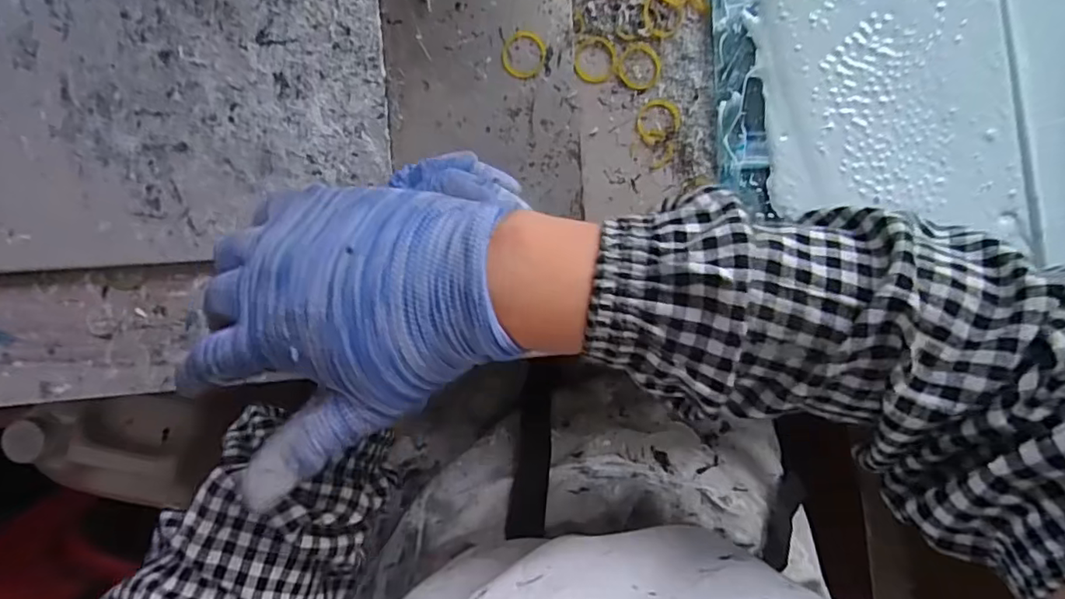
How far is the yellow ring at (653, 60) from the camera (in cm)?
39.2
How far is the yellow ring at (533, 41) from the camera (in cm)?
37.9
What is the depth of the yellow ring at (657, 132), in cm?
39.3
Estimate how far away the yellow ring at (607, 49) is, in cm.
39.2
